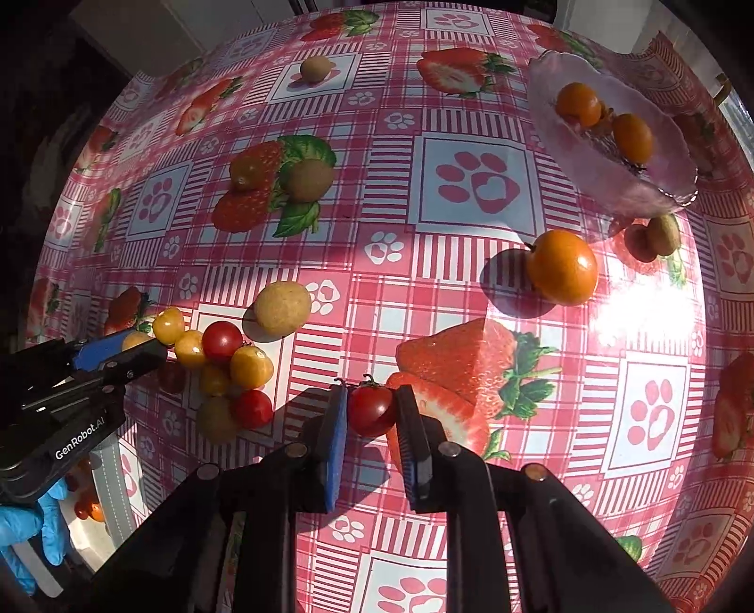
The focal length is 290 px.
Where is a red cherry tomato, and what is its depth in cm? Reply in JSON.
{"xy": [372, 411], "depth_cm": 10.8}
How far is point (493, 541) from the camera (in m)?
0.041
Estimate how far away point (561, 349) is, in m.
0.123
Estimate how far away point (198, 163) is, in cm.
18.5
